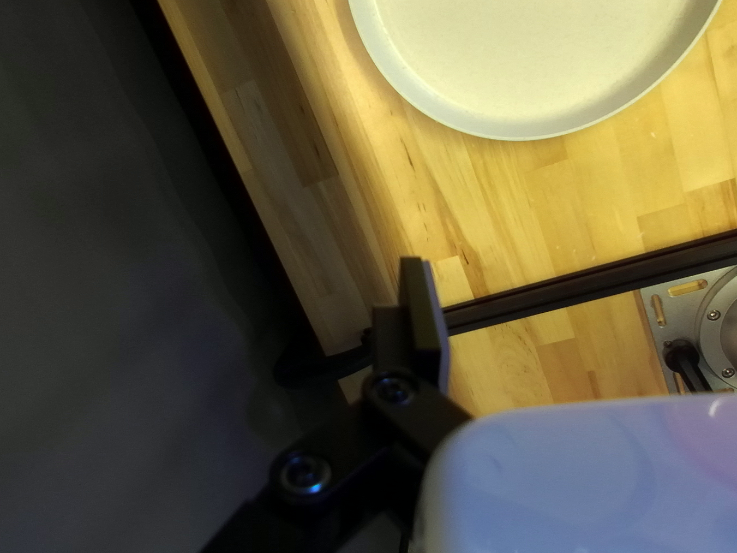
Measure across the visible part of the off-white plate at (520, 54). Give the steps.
Physical size ~ 21.4 cm
Opposite edges: (371, 57), (683, 57)
Size in the image = 683 - 371 = 312 px
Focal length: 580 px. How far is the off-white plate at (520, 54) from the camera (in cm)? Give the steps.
Depth = focal length * physical size / size in the image = 580 * 21.4 / 312 = 39.8 cm
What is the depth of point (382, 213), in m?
0.490
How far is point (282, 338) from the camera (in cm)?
70.9
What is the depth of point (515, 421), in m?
0.076
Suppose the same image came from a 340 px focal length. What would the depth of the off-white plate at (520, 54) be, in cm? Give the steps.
Depth = focal length * physical size / size in the image = 340 * 21.4 / 312 = 23.3 cm
